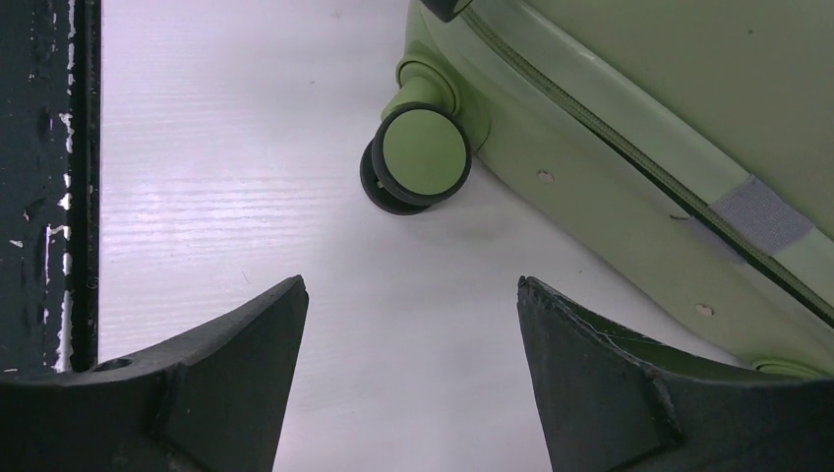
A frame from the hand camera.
Poking the zip at 762,263 so it drifts away from the caster wheel at 418,152: right or left side, as the camera sees it?
A: left
B: right
Answer: A
If this photo were printed across a two-page spread, which page would the sage-green suitcase at 641,108 be on, left or right?
A: left
B: right
Answer: B
If the caster wheel at 418,152 is to end up where the zip at 762,263 is now, must it go left or right in the camera view?
A: right
B: left
Answer: A
To put the sage-green suitcase at 641,108 dead centre, is aiming the camera a bit more to the left the correct fix?
A: no
B: yes
Answer: A
Working up from the photo's lower edge, would the zip at 762,263 be met later than the caster wheel at 418,152?
A: yes
B: no
Answer: B
